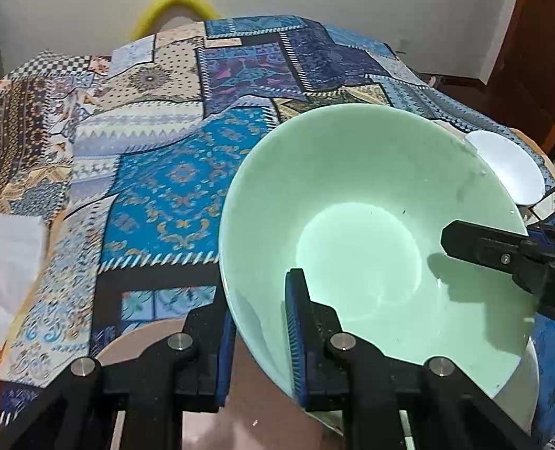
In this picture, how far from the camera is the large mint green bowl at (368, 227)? Around 163 mm.
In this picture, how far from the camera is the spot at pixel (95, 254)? Around 308 mm.
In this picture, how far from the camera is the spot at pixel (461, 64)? Around 1805 mm.
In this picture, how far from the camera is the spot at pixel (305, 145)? Around 142 mm.
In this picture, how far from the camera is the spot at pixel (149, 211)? Around 334 mm.
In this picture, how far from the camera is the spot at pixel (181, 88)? Around 584 mm.
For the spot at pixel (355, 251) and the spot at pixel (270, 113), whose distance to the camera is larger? The spot at pixel (270, 113).
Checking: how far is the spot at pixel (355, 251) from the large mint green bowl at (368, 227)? Around 16 mm.
